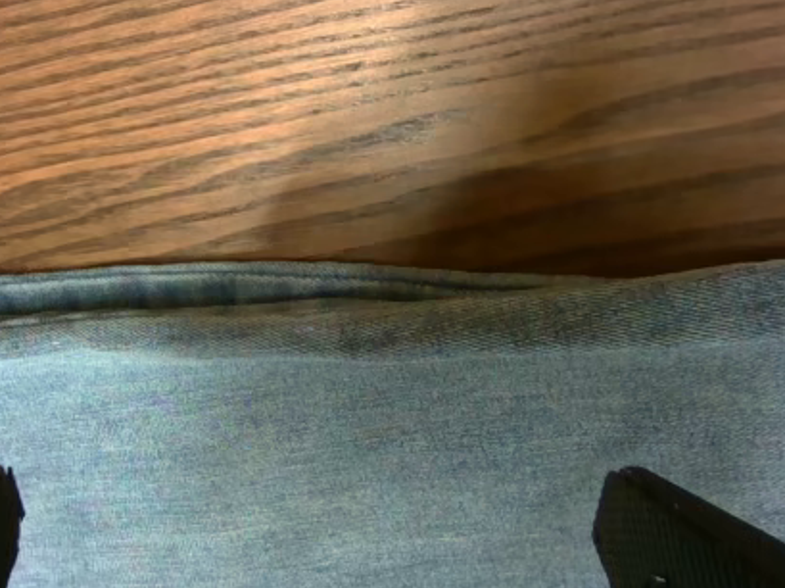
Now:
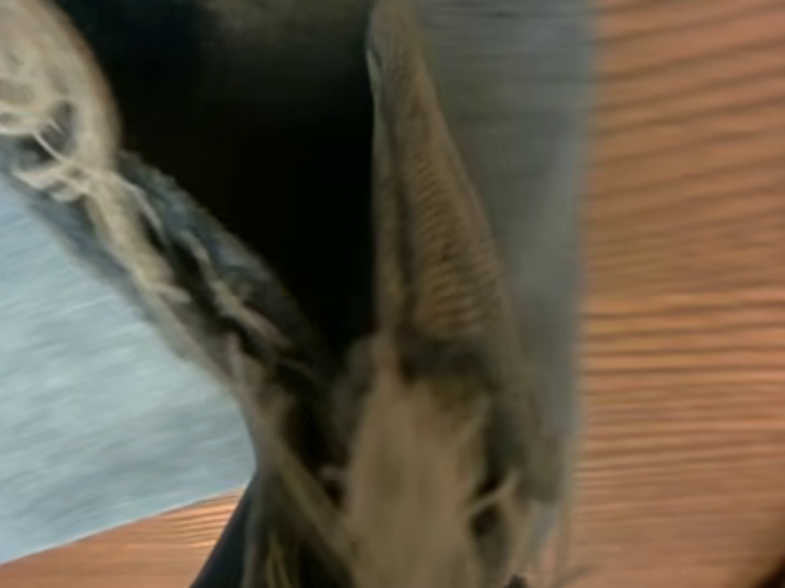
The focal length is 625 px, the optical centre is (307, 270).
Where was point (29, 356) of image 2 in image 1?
out of view
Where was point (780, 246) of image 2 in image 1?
out of view
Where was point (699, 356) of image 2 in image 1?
out of view
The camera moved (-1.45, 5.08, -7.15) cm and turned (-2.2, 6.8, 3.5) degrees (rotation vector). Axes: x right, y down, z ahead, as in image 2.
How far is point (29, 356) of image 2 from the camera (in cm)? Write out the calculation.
In image 1: out of view, so can't triangulate
Depth by eye ≈ 27.6 cm
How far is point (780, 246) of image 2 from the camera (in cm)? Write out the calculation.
In image 1: out of view, so can't triangulate
Depth by eye ≈ 23.2 cm
